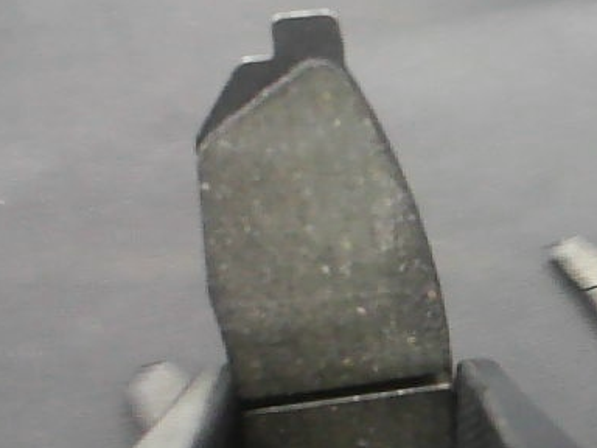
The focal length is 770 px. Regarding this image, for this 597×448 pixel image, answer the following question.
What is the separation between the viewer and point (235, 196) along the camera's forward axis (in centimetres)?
12.0

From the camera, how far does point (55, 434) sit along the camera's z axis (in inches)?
17.54

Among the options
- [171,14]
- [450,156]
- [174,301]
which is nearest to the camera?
[174,301]

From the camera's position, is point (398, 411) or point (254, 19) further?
point (254, 19)

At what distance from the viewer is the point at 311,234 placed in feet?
0.39

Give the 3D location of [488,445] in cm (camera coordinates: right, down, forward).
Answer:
(2.5, 3.0, 10.1)

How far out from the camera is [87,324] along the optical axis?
0.50m

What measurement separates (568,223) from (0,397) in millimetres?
433

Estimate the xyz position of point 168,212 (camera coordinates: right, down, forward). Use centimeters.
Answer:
(-9.7, -0.9, 58.4)

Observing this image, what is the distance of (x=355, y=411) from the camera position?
4.78 inches

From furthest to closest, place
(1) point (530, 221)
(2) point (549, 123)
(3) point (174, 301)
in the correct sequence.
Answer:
(2) point (549, 123), (1) point (530, 221), (3) point (174, 301)

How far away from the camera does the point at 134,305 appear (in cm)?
51.7

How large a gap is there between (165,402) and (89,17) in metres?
0.48

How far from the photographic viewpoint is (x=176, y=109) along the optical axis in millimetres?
683

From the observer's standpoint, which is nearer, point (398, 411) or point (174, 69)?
point (398, 411)

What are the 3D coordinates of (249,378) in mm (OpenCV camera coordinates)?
(-8, 24, 122)

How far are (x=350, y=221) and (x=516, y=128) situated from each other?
62.7 centimetres

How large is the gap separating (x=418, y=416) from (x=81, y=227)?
478 mm

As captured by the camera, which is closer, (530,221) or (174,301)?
(174,301)

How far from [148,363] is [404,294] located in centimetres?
38.8

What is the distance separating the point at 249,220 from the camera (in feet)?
0.39

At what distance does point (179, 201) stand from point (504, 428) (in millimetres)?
511

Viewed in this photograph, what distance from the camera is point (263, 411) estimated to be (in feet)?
0.40
